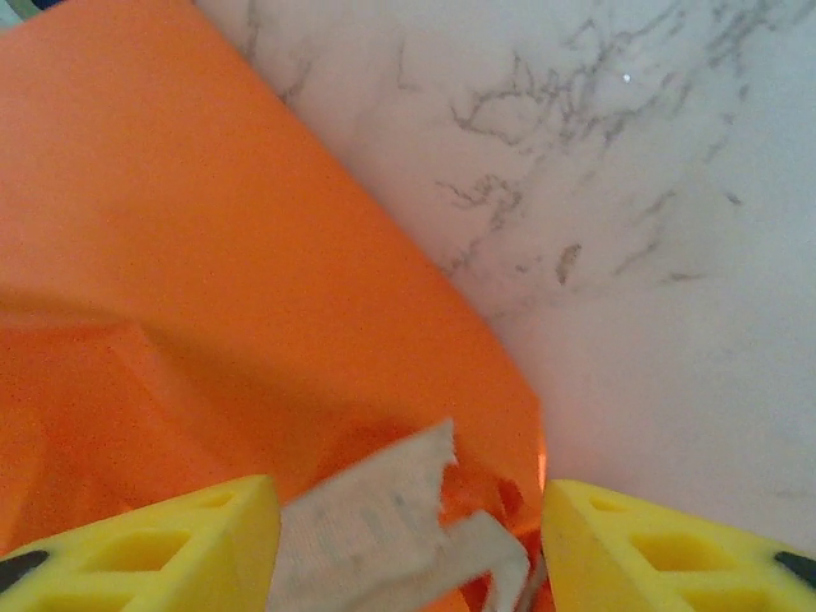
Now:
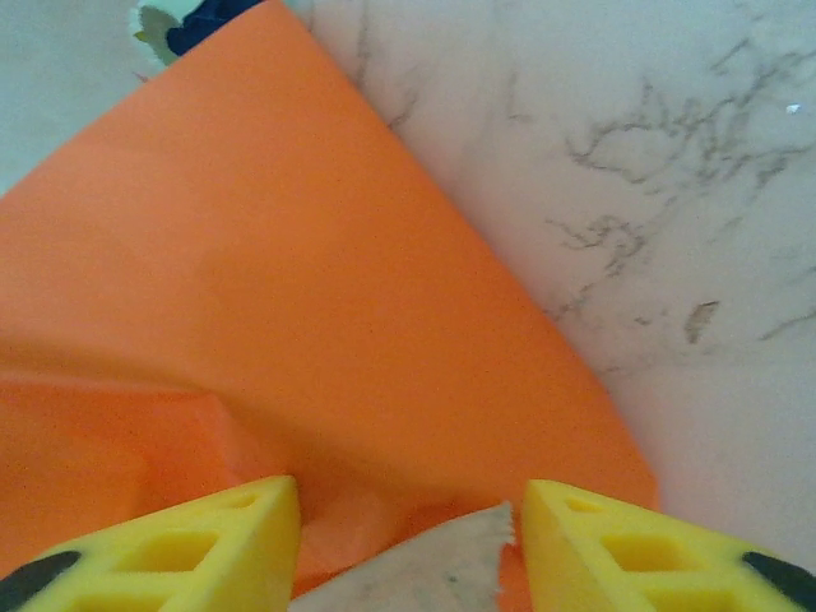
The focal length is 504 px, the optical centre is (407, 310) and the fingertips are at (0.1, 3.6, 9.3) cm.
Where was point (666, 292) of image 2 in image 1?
[540, 240]
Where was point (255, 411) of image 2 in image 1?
[179, 342]
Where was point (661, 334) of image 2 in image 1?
[537, 278]
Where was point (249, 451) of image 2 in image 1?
[175, 380]
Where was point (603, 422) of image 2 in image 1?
[496, 362]
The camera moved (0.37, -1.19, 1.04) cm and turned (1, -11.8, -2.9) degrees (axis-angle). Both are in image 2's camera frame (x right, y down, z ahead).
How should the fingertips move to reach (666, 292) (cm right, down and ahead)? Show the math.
In image 1: (540, 240)
Lens distortion: small
Corrected for the turn = (540, 240) rotated by (-1, 11.8, 2.9) degrees = (662, 254)
Disparity in y = 254 - 292 = -38 px
Pixels from centre = 254 - 310 = -56 px
Depth = (focal length * move down - pixels from centre * move ahead) / disparity = (504 * (-1.19) - (-56) * 1.04) / (-38) = (-599.76 - (-58.24)) / (-38) = -541.52 / (-38) = 14.3 cm
Right of the camera = (x - centre x) * depth / focal length = (666 - 407) * 14.3 / 504 = 7.3 cm
Down from the camera = (y - centre y) * depth / focal length = (292 - 310) * 14.3 / 504 = -0.5 cm
Offset = (right, down, depth) - fingertips = (7.3, -0.5, 14.3) - (0.1, 3.6, 9.3) = (7.2, -4.1, 5.0) cm
Is that point where the fingertips would close? no
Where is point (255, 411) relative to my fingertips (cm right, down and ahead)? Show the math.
In image 1: (179, 342)
Lens distortion: small
Corrected for the turn = (179, 342) rotated by (-1, 11.8, 2.9) degrees = (293, 340)
Disparity in y = 340 - 411 = -71 px
Pixels from centre = 340 - 310 = 30 px
Depth = (focal length * move down - pixels from centre * move ahead) / disparity = (504 * (-1.19) - 30 * 1.04) / (-71) = (-599.76 - 31.2) / (-71) = -630.96 / (-71) = 8.9 cm
Right of the camera = (x - centre x) * depth / focal length = (255 - 407) * 8.9 / 504 = -2.7 cm
Down from the camera = (y - centre y) * depth / focal length = (411 - 310) * 8.9 / 504 = 1.8 cm
Offset = (right, down, depth) - fingertips = (-2.7, 1.8, 8.9) - (0.1, 3.6, 9.3) = (-2.8, -1.8, -0.4) cm
Is that point where the fingertips would close? no
